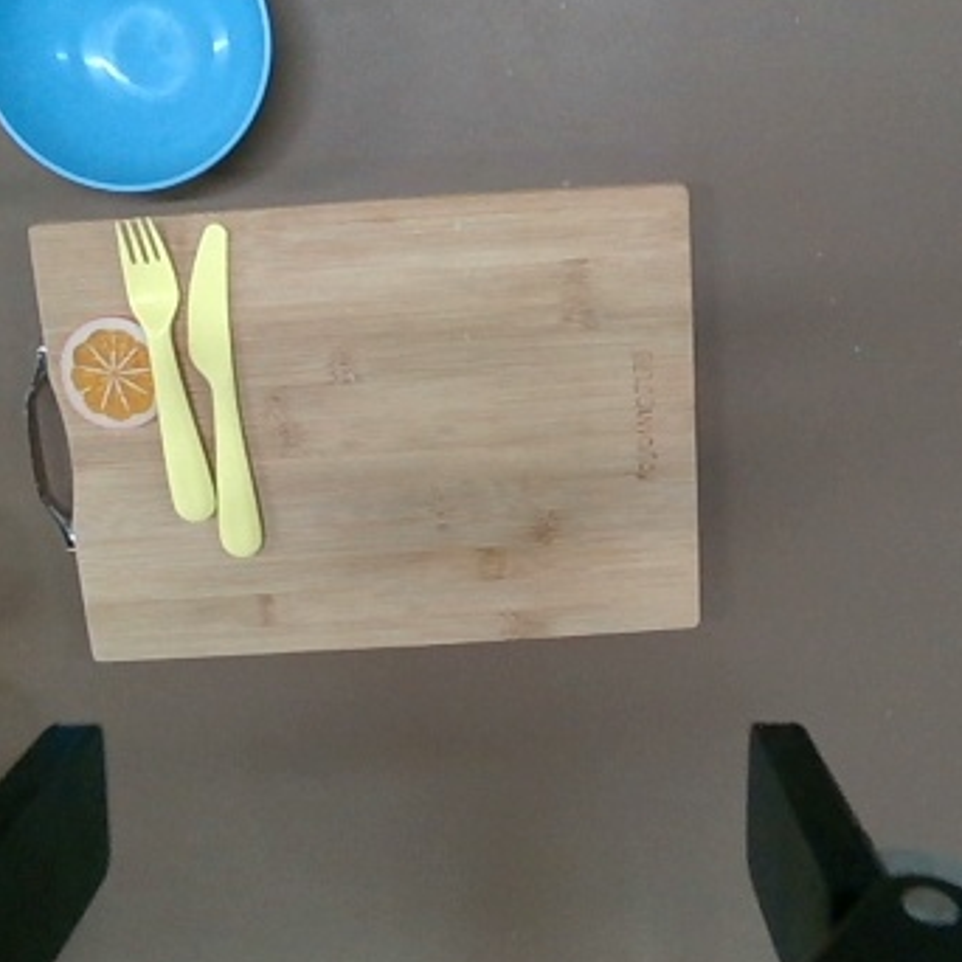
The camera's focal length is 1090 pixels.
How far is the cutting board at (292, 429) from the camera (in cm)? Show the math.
Physical size ~ 32.2 cm
Endpoints: (68, 444), (694, 404)
Size in pixels = sqrt((694 - 68)**2 + (444 - 404)**2) = 627 px
Depth = focal length * physical size / size in pixels = 1090 * 32.2 / 627 = 56.0 cm
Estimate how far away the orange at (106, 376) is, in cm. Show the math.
Physical size ~ 5.5 cm
Endpoints: (106, 319), (106, 426)
Size in pixels = 426 - 319 = 107 px
Depth = focal length * physical size / size in pixels = 1090 * 5.5 / 107 = 56.0 cm
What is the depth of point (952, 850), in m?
0.62
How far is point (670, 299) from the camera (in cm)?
54.7
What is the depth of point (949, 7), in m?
0.53
